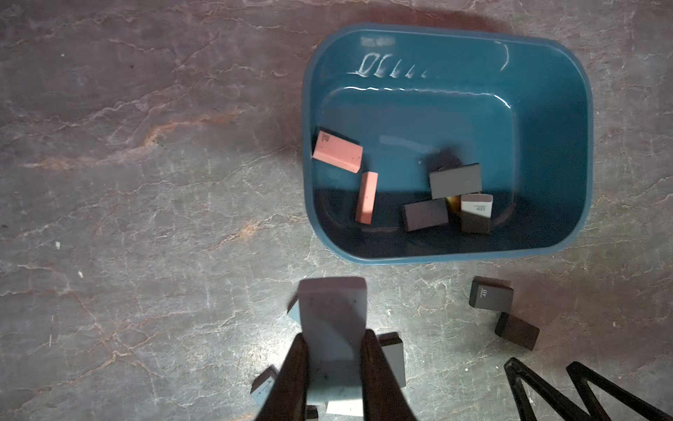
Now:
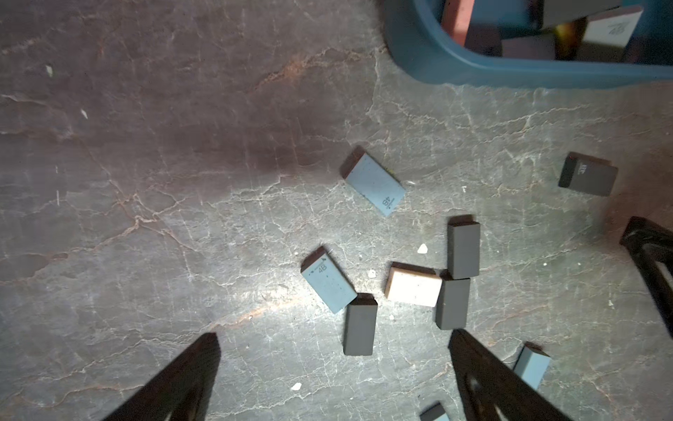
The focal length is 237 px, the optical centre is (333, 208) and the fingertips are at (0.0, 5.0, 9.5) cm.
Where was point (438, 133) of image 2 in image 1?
[364, 269]
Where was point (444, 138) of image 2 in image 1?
[369, 273]
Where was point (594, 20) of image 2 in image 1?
[464, 200]
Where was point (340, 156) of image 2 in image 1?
[284, 293]
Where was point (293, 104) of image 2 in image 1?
[246, 256]
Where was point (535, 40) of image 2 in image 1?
[429, 203]
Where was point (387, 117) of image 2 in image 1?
[322, 260]
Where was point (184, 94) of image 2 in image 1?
[160, 255]
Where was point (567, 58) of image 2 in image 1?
[456, 215]
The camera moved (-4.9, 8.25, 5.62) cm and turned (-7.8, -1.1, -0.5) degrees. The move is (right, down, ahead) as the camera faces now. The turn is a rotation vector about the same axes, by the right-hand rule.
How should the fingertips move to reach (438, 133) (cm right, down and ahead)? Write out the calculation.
Match in image 1: (364, 269)
Lens distortion: small, but non-square pixels can throw off triangulation
Estimated depth ≈ 19.2 cm
Right of the camera ≈ 8.5 cm
Down from the camera ≈ -5.7 cm
From the fingertips = (right, down, depth) - fingertips = (8.5, -5.7, 19.2) - (0.0, 5.0, 9.5) = (8.5, -10.7, 9.7) cm
Between the fingers? no
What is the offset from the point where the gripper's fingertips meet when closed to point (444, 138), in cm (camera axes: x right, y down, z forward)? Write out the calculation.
Match in image 1: (369, 273)
Lens distortion: small, but non-square pixels can throw off triangulation
Estimated depth ≈ 19.3 cm
Right of the camera ≈ 9.1 cm
Down from the camera ≈ -5.4 cm
From the fingertips = (right, down, depth) - fingertips = (9.1, -5.4, 19.3) - (0.0, 5.0, 9.5) = (9.1, -10.4, 9.8) cm
Between the fingers? no
